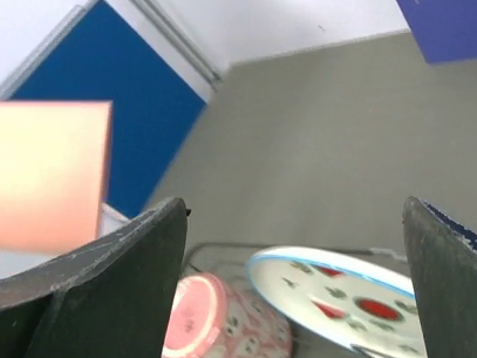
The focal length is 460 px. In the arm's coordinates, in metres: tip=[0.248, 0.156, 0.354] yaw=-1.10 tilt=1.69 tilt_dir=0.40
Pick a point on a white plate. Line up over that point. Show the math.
White plate: pixel (354, 302)
Going straight down, the gripper lands: below the picture
Offset right in the picture ≈ -0.074 m
Offset up in the picture ≈ 0.090 m
Picture right, in the arm's axes = (cos(yaw), sin(yaw)) = (cos(-1.10), sin(-1.10)) = (0.454, -0.891)
Picture up, in the arm's axes = (-sin(yaw), cos(yaw)) = (0.891, 0.454)
Move = offset right · picture right + offset up · picture up = -0.074 · (0.454, -0.891) + 0.090 · (0.891, 0.454) = (0.047, 0.107) m
New position = tip + move = (0.248, 0.156) + (0.047, 0.107) = (0.295, 0.263) m
Distance to move = √(0.047² + 0.107²) = 0.117 m
Lined up already (within 0.02 m)? 0.117 ≥ 0.02, so no
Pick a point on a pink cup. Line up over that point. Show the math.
Pink cup: pixel (226, 337)
Going straight down, the gripper lands: below the picture
Offset right in the picture ≈ -0.204 m
Offset up in the picture ≈ 0.093 m
Picture right, in the arm's axes = (cos(yaw), sin(yaw)) = (cos(-1.10), sin(-1.10)) = (0.454, -0.891)
Picture up, in the arm's axes = (-sin(yaw), cos(yaw)) = (0.891, 0.454)
Move = offset right · picture right + offset up · picture up = -0.204 · (0.454, -0.891) + 0.093 · (0.891, 0.454) = (-0.010, 0.224) m
New position = tip + move = (0.248, 0.156) + (-0.010, 0.224) = (0.238, 0.380) m
Distance to move = √((-0.010)² + 0.224²) = 0.224 m
Lined up already (within 0.02 m)? 0.224 ≥ 0.02, so no
